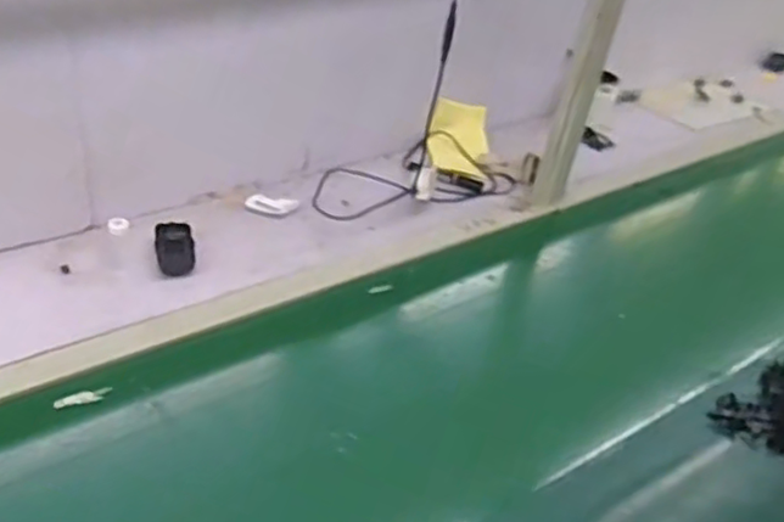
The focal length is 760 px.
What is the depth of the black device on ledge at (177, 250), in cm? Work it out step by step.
Edge pixels: (174, 221), (174, 279)
Real span ≈ 7.9 cm
Span in pixels = 279 - 221 = 58 px
Depth = focal length × real span / span in pixels = 760 × 7.9 / 58 = 103.5 cm
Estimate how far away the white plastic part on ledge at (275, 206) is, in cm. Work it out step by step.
Edge pixels: (243, 203), (297, 209)
Real span ≈ 8.3 cm
Span in pixels = √((297 - 243)² + (209 - 203)²) = 54 px
Depth = focal length × real span / span in pixels = 760 × 8.3 / 54 = 116.8 cm
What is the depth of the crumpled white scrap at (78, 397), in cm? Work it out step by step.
Edge pixels: (52, 405), (110, 392)
Real span ≈ 6.6 cm
Span in pixels = √((110 - 52)² + (405 - 392)²) = 59 px
Depth = focal length × real span / span in pixels = 760 × 6.6 / 59 = 85.0 cm
